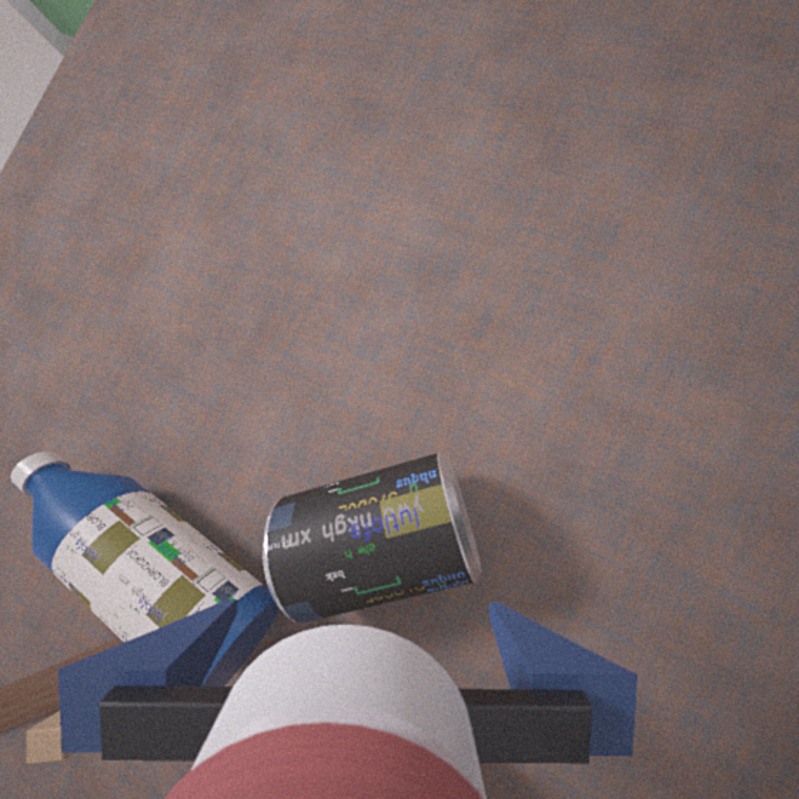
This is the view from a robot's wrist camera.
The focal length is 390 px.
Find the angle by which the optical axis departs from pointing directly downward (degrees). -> 14 degrees
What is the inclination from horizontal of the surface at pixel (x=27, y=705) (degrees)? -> 0 degrees
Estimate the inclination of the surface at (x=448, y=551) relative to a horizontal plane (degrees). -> 19 degrees
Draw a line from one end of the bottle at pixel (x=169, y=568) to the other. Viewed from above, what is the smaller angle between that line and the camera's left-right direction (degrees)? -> 32 degrees
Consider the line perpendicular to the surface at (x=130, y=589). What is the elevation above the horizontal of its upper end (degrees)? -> 77 degrees
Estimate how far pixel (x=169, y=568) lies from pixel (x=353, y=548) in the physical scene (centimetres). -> 12.2 centimeters
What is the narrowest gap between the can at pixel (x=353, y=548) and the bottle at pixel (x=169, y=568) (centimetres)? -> 2.1 centimeters
